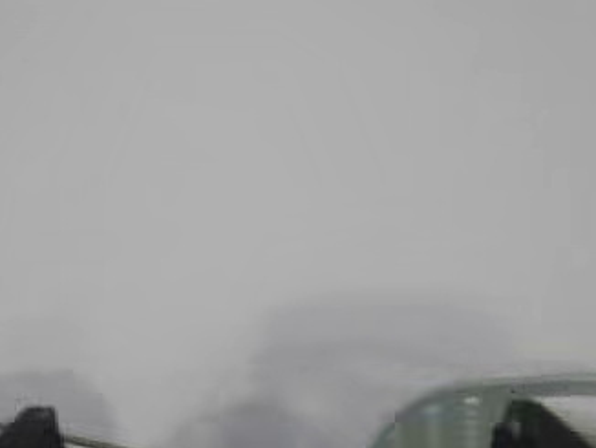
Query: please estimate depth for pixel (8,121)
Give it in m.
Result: 0.51 m
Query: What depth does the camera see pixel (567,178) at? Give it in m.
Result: 0.43 m
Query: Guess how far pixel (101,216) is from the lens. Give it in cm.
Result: 45 cm
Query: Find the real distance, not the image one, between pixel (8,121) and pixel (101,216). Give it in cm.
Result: 10 cm
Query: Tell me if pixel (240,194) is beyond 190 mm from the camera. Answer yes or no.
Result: Yes
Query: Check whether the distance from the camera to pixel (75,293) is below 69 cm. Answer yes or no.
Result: Yes
